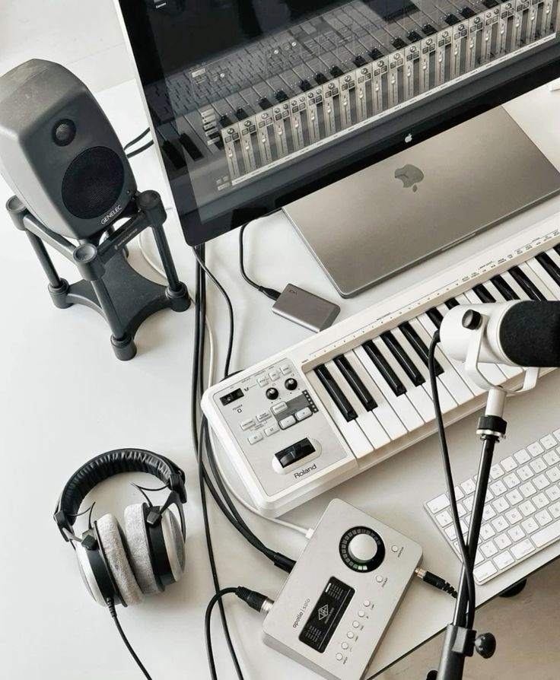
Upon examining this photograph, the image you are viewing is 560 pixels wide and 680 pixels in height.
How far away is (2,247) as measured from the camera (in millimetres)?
1117

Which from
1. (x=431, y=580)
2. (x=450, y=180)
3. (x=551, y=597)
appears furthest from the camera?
(x=551, y=597)

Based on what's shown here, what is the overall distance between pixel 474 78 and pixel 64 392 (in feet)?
2.10

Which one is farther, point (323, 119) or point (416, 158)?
point (416, 158)

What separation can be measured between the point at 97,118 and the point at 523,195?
1.87 ft

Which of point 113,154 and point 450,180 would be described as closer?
point 113,154

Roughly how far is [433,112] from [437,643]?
922mm

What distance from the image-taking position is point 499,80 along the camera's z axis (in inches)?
38.5

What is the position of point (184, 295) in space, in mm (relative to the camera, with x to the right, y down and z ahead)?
(-124, -58, 1021)

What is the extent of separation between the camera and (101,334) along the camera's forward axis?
40.5 inches

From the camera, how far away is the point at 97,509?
0.90m

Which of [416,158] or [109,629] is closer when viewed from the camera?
[109,629]

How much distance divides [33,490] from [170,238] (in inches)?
15.4

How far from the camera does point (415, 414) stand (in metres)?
0.88

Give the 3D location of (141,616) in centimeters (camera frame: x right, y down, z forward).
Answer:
(-15, 29, 83)

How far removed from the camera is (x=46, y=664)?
2.68 ft

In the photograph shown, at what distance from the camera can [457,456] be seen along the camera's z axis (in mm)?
896

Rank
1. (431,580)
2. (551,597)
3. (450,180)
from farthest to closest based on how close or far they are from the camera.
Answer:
1. (551,597)
2. (450,180)
3. (431,580)

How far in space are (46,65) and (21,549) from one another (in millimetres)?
525

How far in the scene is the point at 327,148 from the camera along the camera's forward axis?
3.07 ft

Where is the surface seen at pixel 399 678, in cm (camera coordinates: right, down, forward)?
(21, 59, 136)

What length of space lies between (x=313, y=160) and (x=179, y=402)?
335mm

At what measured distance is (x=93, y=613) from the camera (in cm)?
84
